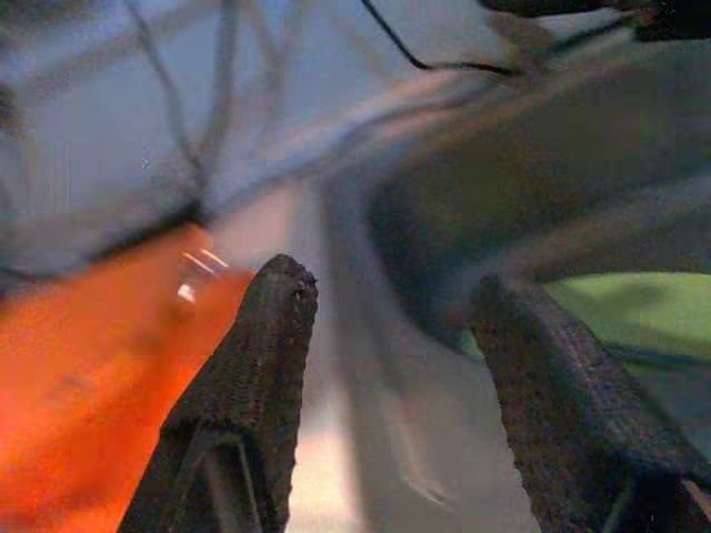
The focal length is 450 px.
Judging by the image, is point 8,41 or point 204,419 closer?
point 204,419

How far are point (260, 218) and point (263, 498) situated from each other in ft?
1.309

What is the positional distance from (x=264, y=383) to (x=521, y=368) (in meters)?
0.046

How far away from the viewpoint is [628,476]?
0.055 metres

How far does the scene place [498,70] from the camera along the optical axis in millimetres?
496

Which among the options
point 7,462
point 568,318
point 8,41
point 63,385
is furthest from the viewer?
point 8,41

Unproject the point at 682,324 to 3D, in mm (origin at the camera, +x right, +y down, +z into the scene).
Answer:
(257, 43, 353)

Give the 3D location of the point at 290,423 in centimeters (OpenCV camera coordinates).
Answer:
(-1.2, 2.6, 7.5)

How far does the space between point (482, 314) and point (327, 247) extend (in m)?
0.239

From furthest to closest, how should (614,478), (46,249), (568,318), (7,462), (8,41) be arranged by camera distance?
(46,249) > (8,41) > (7,462) > (568,318) > (614,478)

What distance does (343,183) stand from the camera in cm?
43.7

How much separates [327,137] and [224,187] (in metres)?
0.133

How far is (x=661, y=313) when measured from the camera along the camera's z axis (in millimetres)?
369

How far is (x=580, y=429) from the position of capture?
0.062m

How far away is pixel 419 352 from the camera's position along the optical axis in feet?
0.655

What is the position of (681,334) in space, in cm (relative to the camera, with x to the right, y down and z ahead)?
(25.1, 5.0, 34.7)

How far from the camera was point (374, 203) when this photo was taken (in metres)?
0.407

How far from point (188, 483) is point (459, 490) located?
0.346ft

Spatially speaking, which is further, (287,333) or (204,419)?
(287,333)

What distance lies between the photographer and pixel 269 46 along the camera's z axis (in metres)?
0.459

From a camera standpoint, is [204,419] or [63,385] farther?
[63,385]

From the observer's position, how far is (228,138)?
1.645ft
